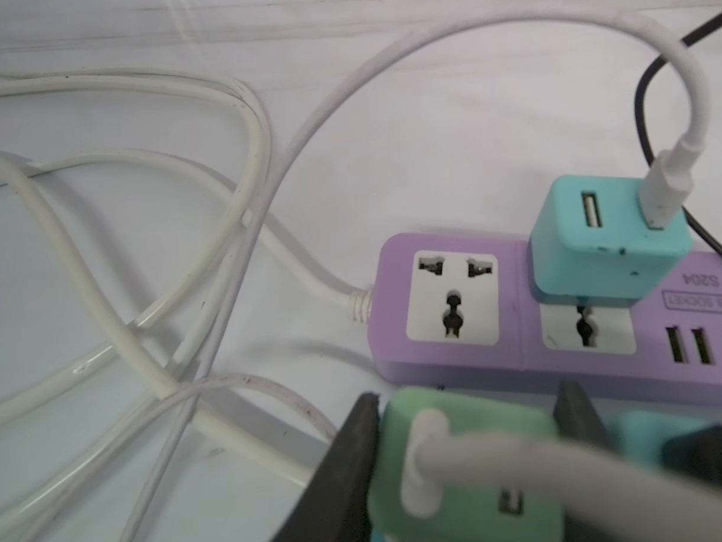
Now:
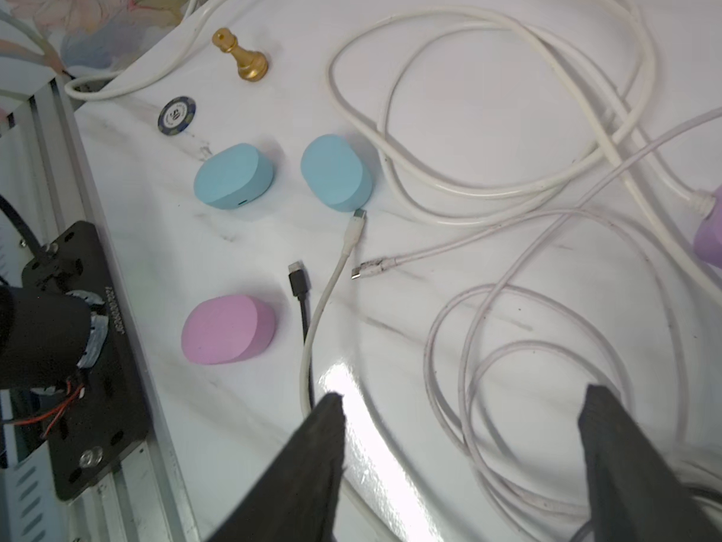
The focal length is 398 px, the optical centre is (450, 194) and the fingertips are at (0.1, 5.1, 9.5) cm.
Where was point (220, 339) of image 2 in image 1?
out of view
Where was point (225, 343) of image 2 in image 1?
out of view
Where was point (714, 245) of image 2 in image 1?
[384, 356]
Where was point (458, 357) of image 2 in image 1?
out of view
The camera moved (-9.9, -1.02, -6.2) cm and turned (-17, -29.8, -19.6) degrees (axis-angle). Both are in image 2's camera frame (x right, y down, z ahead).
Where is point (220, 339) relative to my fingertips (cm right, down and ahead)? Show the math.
In image 1: out of view, so can't triangulate
Estimated depth ≈ 26.2 cm
Right of the camera ≈ -15.1 cm
Down from the camera ≈ 8.9 cm
Offset = (right, down, depth) − fingertips = (-15.1, 8.9, 26.2) − (0.1, 5.1, 9.5) = (-15.2, 3.8, 16.7) cm
If I closed now, would that point be between the fingertips? no
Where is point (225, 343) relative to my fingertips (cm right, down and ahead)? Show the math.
In image 1: out of view, so can't triangulate
Estimated depth ≈ 26.1 cm
Right of the camera ≈ -14.7 cm
Down from the camera ≈ 9.1 cm
Offset = (right, down, depth) − fingertips = (-14.7, 9.1, 26.1) − (0.1, 5.1, 9.5) = (-14.8, 4.0, 16.6) cm
If I closed now, would that point be between the fingertips? no
